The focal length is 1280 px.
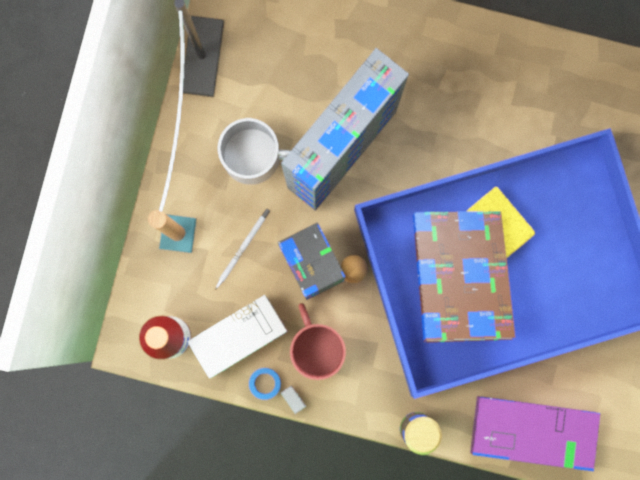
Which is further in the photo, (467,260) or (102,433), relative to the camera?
(102,433)

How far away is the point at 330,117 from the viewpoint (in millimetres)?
1694

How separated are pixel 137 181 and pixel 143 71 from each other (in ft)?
0.88

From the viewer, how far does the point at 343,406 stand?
1965 mm

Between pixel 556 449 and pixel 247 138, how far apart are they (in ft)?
2.19

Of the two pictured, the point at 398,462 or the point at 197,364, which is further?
the point at 398,462

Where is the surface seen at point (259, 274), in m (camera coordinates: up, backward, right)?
(-0.053, -1.980, -0.093)

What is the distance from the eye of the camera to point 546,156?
198.9cm

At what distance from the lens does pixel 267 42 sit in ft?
6.58

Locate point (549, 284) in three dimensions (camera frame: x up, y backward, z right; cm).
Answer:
(-6.9, -197.5, 35.4)

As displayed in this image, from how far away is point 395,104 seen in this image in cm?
186.5

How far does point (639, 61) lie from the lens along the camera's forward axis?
6.571 feet

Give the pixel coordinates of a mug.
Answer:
(316,349)

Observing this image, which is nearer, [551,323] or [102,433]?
[551,323]

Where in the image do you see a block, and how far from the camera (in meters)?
(293, 399), 1.940 meters

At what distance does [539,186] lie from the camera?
1.99 m

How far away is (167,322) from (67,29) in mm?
1250

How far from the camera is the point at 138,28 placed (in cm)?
193.4

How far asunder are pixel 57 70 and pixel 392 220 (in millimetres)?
1190
